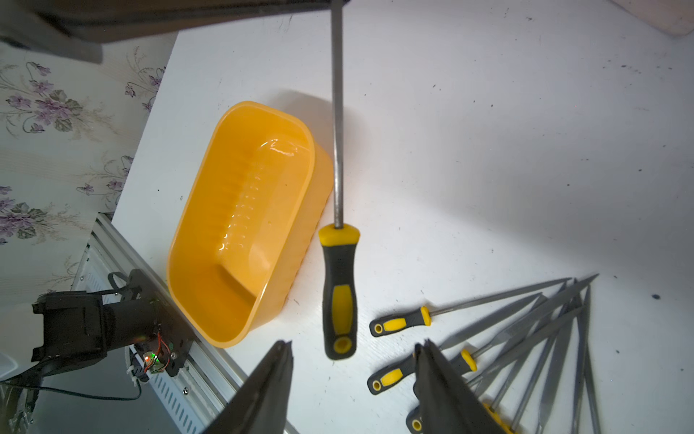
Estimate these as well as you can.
I need to move sideways to line up with the black-and-yellow handle at column 389, row 324, and the move is 0.039 m to the right.
Measured along the approach axis, the fingertips are short of the black-and-yellow handle at column 389, row 324 by 0.107 m.
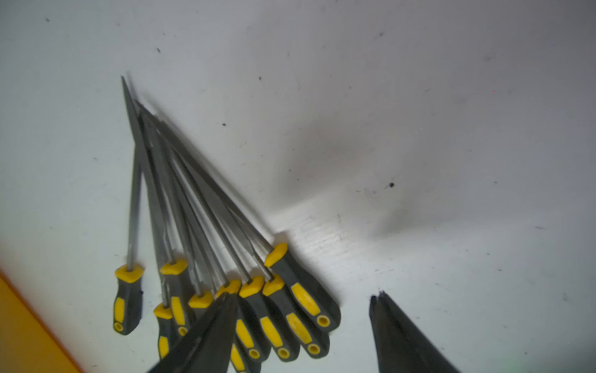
I need to move sideways to line up with the black-and-yellow handle at column 129, row 297, and the move is 0.134 m to the left.
Measured along the approach axis, the fingertips are short of the black-and-yellow handle at column 129, row 297 by 0.046 m.
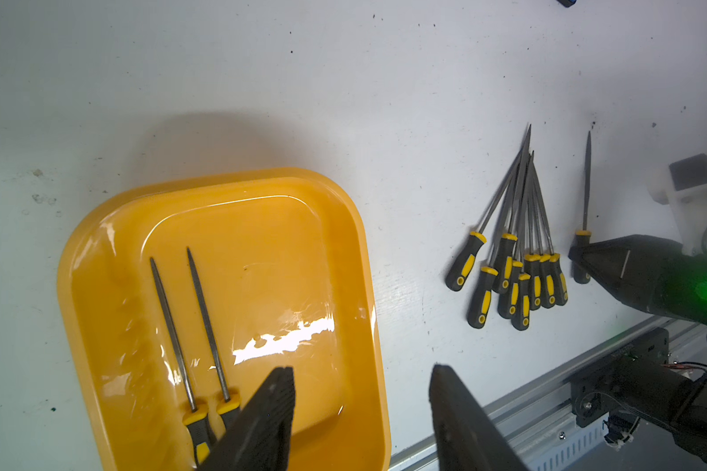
I need to move sideways to line up with the blade at column 589, row 131, and the move is 0.282 m to the right.
Measured along the approach axis, the fingertips are short of the blade at column 589, row 131 by 0.312 m.
